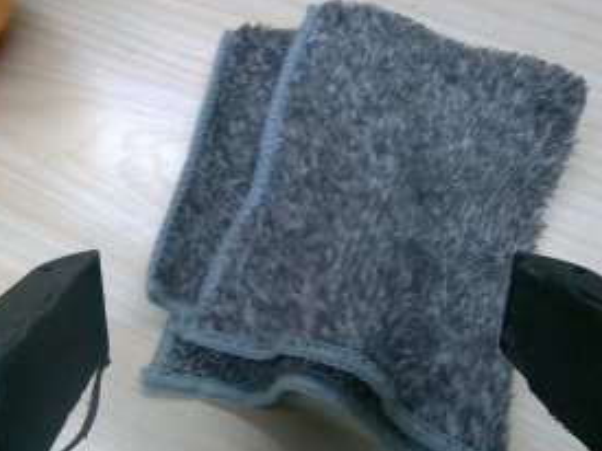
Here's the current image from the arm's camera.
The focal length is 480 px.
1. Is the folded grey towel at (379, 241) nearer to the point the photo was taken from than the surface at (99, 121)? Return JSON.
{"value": true}
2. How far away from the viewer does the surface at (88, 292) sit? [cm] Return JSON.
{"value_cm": 8.4}
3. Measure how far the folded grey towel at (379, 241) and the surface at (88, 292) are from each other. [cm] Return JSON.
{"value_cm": 8.0}
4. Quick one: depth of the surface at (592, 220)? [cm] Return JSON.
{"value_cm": 19.6}
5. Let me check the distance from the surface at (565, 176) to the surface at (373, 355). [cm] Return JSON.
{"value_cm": 13.6}
